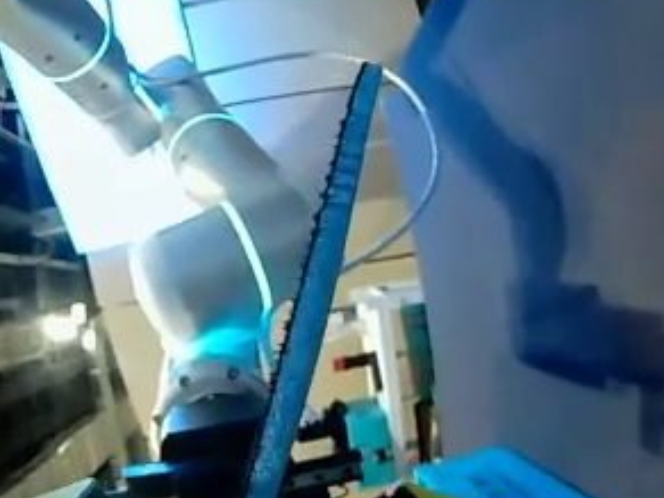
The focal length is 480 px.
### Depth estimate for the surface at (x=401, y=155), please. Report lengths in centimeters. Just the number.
94

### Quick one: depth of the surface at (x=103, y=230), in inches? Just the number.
68

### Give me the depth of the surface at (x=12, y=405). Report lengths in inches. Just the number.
161

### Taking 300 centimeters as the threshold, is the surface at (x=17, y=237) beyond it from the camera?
Yes

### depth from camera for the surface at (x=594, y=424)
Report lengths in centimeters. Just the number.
41

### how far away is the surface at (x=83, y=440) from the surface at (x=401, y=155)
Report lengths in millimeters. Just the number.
5905

